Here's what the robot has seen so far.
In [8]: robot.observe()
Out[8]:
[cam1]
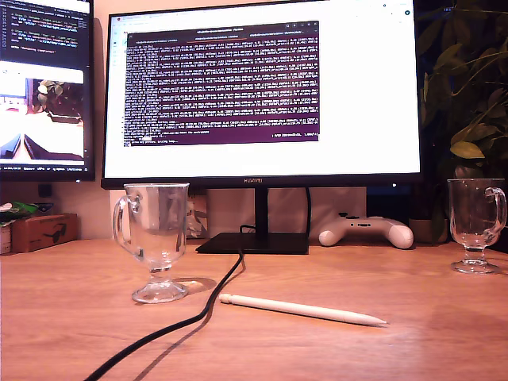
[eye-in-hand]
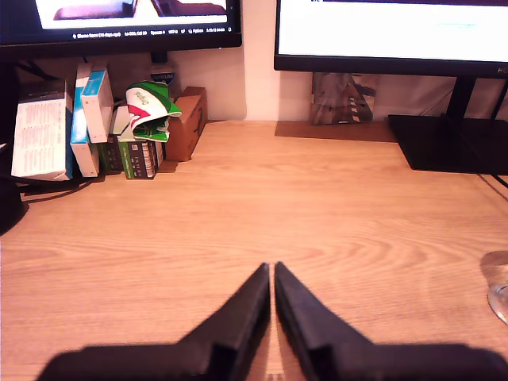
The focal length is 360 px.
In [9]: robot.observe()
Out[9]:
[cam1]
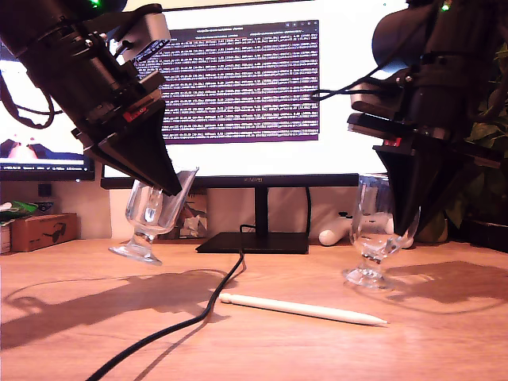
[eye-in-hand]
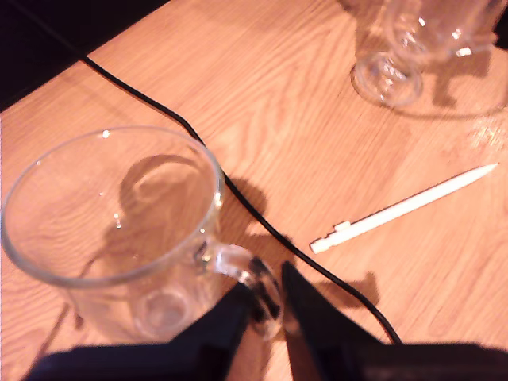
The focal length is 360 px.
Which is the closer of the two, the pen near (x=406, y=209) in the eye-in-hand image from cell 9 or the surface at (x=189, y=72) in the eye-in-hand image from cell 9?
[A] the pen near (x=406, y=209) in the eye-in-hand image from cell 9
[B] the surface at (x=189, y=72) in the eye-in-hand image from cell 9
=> A
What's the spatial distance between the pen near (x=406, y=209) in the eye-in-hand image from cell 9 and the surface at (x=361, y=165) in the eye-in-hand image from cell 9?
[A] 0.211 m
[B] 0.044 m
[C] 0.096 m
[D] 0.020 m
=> B
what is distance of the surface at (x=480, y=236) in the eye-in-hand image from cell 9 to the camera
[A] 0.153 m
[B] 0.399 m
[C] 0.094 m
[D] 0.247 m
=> D
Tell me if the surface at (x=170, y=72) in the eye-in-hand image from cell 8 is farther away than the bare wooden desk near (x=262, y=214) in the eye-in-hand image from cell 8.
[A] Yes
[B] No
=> A
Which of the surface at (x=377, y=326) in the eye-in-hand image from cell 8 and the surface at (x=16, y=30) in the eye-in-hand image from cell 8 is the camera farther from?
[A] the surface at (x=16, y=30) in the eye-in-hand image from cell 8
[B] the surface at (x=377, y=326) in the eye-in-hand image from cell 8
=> A
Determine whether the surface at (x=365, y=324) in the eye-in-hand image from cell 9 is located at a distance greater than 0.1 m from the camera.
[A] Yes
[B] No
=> A
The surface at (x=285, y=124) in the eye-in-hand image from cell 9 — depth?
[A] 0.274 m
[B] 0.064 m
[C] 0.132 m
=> A
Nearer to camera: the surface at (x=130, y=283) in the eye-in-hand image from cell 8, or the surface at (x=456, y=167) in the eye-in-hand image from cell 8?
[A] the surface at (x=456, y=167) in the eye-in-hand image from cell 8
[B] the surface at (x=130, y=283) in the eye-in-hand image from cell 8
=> B
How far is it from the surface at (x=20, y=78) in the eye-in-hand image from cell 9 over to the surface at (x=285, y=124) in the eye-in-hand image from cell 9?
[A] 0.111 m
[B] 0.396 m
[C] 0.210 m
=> C
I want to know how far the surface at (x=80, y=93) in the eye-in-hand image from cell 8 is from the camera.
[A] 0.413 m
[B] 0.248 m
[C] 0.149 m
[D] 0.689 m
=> A
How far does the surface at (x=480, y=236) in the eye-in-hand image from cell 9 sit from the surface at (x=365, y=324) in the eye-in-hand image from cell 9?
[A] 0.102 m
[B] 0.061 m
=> A
